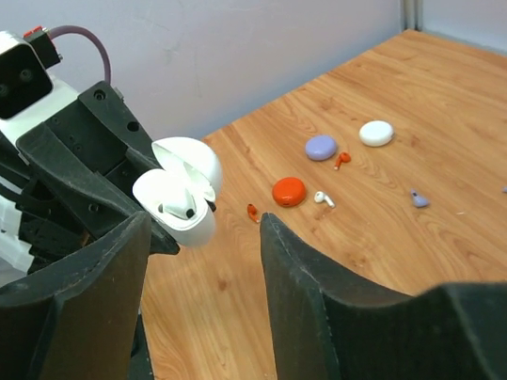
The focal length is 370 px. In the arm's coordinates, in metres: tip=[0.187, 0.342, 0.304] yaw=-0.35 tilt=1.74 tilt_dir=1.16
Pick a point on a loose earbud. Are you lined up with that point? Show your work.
Loose earbud: pixel (325, 199)
Where the gripper would land if lowered straight down: below the picture
Gap right in the picture ≈ 0.069 m
Gap up in the picture ≈ 0.272 m
Picture right, in the arm's axes = (cos(yaw), sin(yaw)) = (cos(-0.35), sin(-0.35)) = (0.939, -0.343)
Picture up, in the arm's axes = (-sin(yaw), cos(yaw)) = (0.343, 0.939)
Move = gap right × picture right + gap up × picture up = 0.069 × (0.939, -0.343) + 0.272 × (0.343, 0.939) = (0.158, 0.232) m
Goal = tip + move = (0.187, 0.342) + (0.158, 0.232) = (0.345, 0.574) m
Distance to move = √(0.158² + 0.232²) = 0.281 m
Lined up (within 0.02 m)? 0.281 ≥ 0.02, so no
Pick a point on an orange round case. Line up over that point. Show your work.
Orange round case: pixel (289, 192)
Where the gripper would land if lowered straight down: below the picture
Gap right in the picture ≈ 0.023 m
Gap up in the picture ≈ 0.290 m
Picture right, in the arm's axes = (cos(yaw), sin(yaw)) = (cos(-0.35), sin(-0.35)) = (0.939, -0.343)
Picture up, in the arm's axes = (-sin(yaw), cos(yaw)) = (0.343, 0.939)
Move = gap right × picture right + gap up × picture up = 0.023 × (0.939, -0.343) + 0.290 × (0.343, 0.939) = (0.121, 0.264) m
Goal = tip + move = (0.187, 0.342) + (0.121, 0.264) = (0.308, 0.606) m
Distance to move = √(0.121² + 0.264²) = 0.290 m
Lined up already (within 0.02 m)? 0.290 ≥ 0.02, so no
